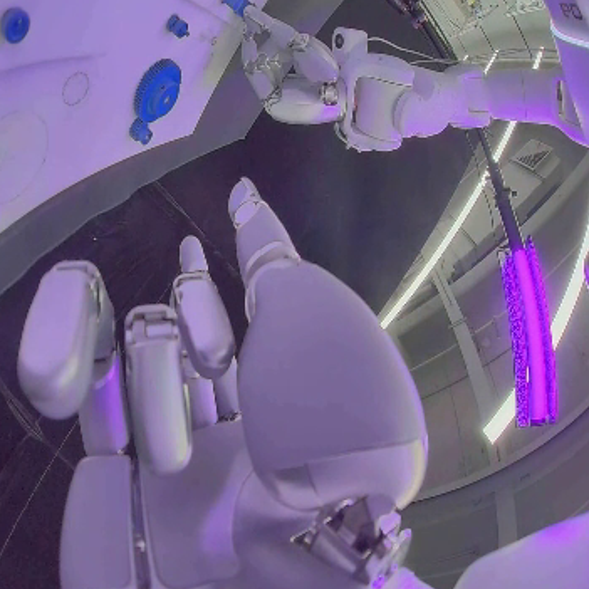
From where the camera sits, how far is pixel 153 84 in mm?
155

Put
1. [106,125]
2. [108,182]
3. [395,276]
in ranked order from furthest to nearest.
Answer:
[395,276]
[108,182]
[106,125]

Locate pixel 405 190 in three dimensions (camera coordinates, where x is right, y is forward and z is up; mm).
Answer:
(642, 1174, 460)

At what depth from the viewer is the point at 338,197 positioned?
1147 mm

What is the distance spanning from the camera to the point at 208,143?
468 millimetres

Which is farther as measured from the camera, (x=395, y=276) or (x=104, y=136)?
(x=395, y=276)

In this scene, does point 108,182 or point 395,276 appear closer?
point 108,182

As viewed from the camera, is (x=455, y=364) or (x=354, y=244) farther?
(x=455, y=364)

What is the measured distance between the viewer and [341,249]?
50.24 inches

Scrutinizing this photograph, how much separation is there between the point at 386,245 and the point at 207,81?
1236 mm

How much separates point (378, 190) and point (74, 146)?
1272 mm

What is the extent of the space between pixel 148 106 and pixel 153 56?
0.142ft

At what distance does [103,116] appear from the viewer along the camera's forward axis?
13.3 cm

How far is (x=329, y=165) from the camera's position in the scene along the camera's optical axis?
1.070 meters

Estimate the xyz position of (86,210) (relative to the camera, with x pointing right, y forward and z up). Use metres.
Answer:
(-0.257, 0.197, 0.085)

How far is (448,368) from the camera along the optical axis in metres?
2.483

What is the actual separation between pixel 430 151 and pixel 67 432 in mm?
1860

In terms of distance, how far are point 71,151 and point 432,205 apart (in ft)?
5.121

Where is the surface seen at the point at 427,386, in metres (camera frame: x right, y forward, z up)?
(1.727, 2.621, -0.941)

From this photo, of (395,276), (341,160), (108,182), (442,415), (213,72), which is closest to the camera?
(108,182)

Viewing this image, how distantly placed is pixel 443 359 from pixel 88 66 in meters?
3.285

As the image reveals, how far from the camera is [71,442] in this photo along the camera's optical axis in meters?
0.388

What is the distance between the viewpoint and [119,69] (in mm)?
115
